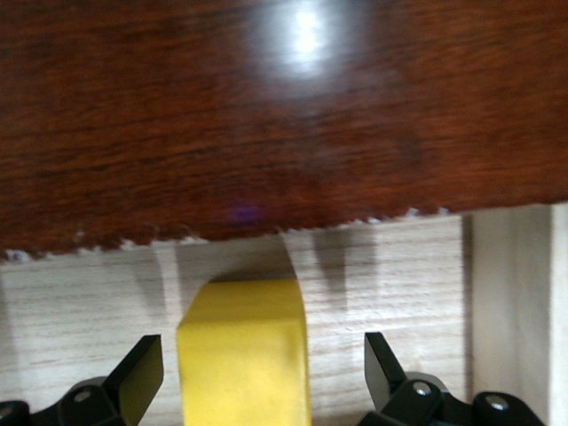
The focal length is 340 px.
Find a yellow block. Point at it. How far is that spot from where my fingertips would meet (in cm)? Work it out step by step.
Where the fingertips would meet: pixel (263, 339), depth: about 16.4 cm
Yellow block: pixel (241, 332), depth: about 12.7 cm
Ahead = object depth - fingertip depth = 12.7 - 16.4 = -3.7 cm
Right of the fingertips: about -0.6 cm
Down from the fingertips: about -1.6 cm
Total distance = sqrt(ahead^2 + right^2 + down^2) = sqrt((-3.7)^2 + (-0.6)^2 + (-1.6)^2) = 4.1 cm
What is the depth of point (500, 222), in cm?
15.0
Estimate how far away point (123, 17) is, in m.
0.079
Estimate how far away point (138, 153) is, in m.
0.081
